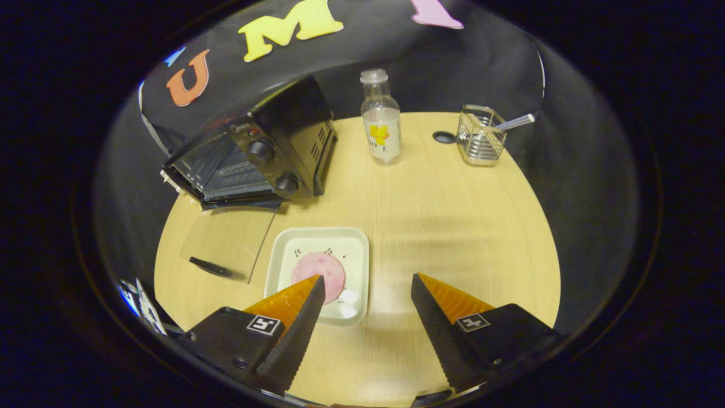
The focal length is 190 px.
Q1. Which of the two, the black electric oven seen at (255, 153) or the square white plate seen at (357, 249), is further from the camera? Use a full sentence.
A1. Between the black electric oven seen at (255, 153) and the square white plate seen at (357, 249), the object deeper in the scene is the square white plate.

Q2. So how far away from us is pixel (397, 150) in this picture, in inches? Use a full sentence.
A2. The estimated depth of pixel (397, 150) from the camera is 12.1 inches.

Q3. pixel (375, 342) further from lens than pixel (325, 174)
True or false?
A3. False.

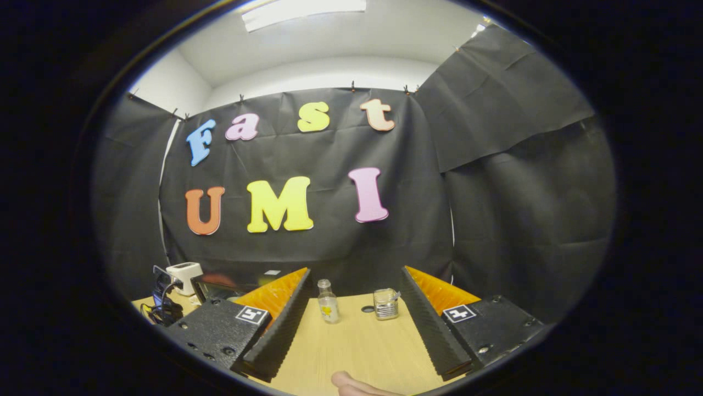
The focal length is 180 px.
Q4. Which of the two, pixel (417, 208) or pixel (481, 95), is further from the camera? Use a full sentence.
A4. Between pixel (417, 208) and pixel (481, 95), the object deeper in the scene is pixel (417, 208).

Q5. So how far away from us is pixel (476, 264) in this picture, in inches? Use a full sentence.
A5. The estimated depth of pixel (476, 264) from the camera is 25.2 inches.

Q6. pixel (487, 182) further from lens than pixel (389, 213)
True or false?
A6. False.

